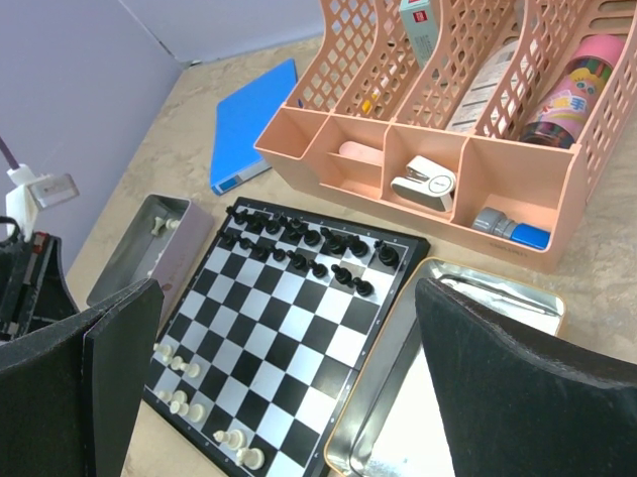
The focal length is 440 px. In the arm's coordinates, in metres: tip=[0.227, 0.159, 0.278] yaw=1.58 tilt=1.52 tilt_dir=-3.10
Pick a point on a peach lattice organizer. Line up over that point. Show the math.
Peach lattice organizer: at (370, 101)
Spot straight below the gripper: (472, 429)
Gap right in the picture: about -0.028 m
Gap up in the picture: about 0.382 m
Picture right, in the arm's axes = (cos(yaw), sin(yaw)) = (cos(1.58), sin(1.58)) = (-0.009, 1.000)
Picture up, in the arm's axes = (-sin(yaw), cos(yaw)) = (-1.000, -0.009)
Move = gap right * picture right + gap up * picture up = -0.028 * (-0.009, 1.000) + 0.382 * (-1.000, -0.009) = (-0.382, -0.031) m
Goal = tip + move = (0.227, 0.159) + (-0.382, -0.031) = (-0.155, 0.128) m
Distance to move = sqrt((-0.382)^2 + (-0.031)^2) = 0.383 m
Already lined up (within 0.02 m)? 0.383 >= 0.02, so no
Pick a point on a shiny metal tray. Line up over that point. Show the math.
Shiny metal tray: at (386, 442)
Spot straight below the gripper: (472, 429)
Gap right in the picture: about -0.071 m
Gap up in the picture: about -0.001 m
Picture right, in the arm's axes = (cos(yaw), sin(yaw)) = (cos(1.58), sin(1.58)) = (-0.009, 1.000)
Picture up, in the arm's axes = (-sin(yaw), cos(yaw)) = (-1.000, -0.009)
Move = gap right * picture right + gap up * picture up = -0.071 * (-0.009, 1.000) + (-0.001) * (-1.000, -0.009) = (0.002, -0.071) m
Goal = tip + move = (0.227, 0.159) + (0.002, -0.071) = (0.229, 0.088) m
Distance to move = sqrt(0.002^2 + (-0.071)^2) = 0.071 m
Already lined up (within 0.02 m)? 0.071 >= 0.02, so no
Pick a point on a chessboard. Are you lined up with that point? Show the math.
Chessboard: at (273, 326)
Spot straight below the gripper: (472, 429)
Gap right in the picture: about -0.175 m
Gap up in the picture: about 0.122 m
Picture right, in the arm's axes = (cos(yaw), sin(yaw)) = (cos(1.58), sin(1.58)) = (-0.009, 1.000)
Picture up, in the arm's axes = (-sin(yaw), cos(yaw)) = (-1.000, -0.009)
Move = gap right * picture right + gap up * picture up = -0.175 * (-0.009, 1.000) + 0.122 * (-1.000, -0.009) = (-0.120, -0.176) m
Goal = tip + move = (0.227, 0.159) + (-0.120, -0.176) = (0.107, -0.017) m
Distance to move = sqrt((-0.120)^2 + (-0.176)^2) = 0.213 m
Lined up (within 0.02 m)? 0.213 >= 0.02, so no
